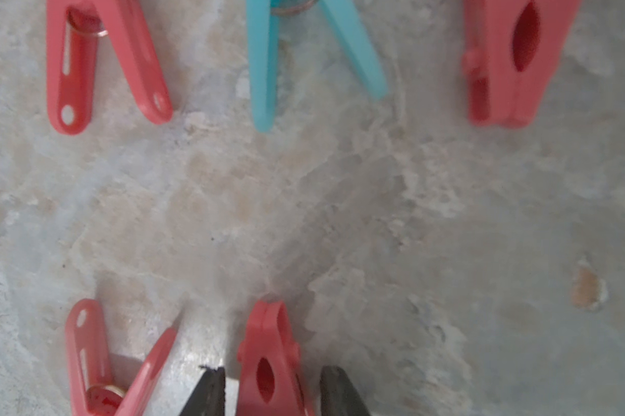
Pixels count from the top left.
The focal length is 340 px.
Estimate the straight-line distance from the gripper tips to the neighbour peg seen at <110, 387>. In cm, please.
Answer:
5.2 centimetres
